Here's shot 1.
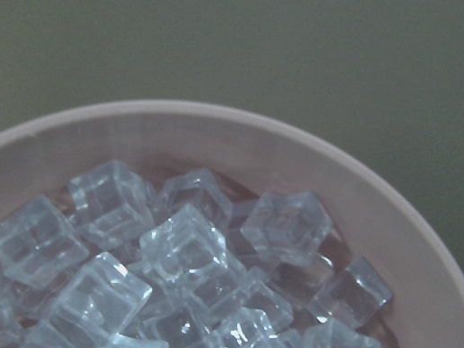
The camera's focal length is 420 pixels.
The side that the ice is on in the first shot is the left.
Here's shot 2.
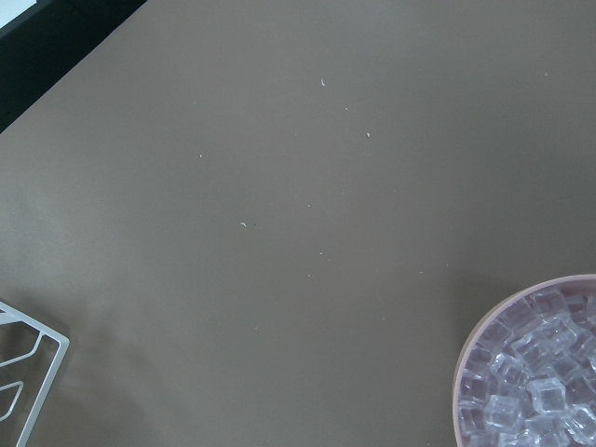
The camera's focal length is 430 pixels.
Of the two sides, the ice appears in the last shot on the right.
